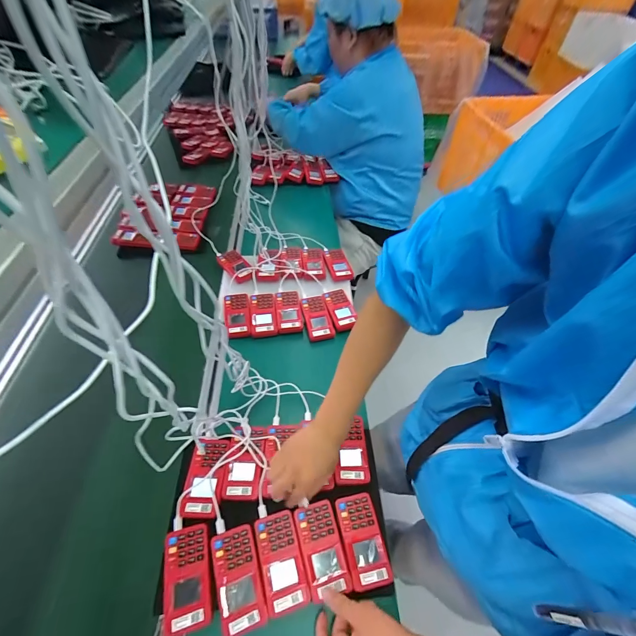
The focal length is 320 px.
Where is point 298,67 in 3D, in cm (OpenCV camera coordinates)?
(-8.7, -114.3, 145.6)

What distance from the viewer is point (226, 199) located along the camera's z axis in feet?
3.604

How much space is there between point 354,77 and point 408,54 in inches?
30.70

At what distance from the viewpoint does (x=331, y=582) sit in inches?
18.30

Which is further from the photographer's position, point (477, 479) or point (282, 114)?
point (282, 114)

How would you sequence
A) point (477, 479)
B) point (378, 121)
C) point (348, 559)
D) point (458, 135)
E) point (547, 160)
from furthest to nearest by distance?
point (458, 135) > point (378, 121) > point (348, 559) > point (477, 479) > point (547, 160)

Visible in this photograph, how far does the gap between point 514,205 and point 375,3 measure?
2.693 ft

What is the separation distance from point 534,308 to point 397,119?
983 mm

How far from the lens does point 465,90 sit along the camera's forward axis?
183.3 cm

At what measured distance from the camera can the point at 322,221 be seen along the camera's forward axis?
1255 millimetres

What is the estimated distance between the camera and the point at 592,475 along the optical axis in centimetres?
20.8

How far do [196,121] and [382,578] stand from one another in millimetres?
1577

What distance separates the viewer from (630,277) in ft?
0.560

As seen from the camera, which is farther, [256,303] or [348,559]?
[256,303]

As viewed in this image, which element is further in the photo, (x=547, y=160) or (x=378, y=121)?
(x=378, y=121)

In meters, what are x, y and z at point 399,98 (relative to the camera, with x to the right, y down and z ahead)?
(0.269, -0.730, 1.061)

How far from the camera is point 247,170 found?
3.599 feet

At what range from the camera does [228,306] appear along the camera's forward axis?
0.787 meters

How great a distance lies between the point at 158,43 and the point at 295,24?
1.460 metres

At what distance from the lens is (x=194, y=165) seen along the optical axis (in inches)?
47.74

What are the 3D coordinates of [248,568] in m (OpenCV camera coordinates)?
(-0.101, 0.366, 0.466)

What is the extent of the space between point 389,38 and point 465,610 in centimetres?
130.8

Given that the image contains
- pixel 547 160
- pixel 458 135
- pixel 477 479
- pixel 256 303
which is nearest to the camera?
pixel 547 160
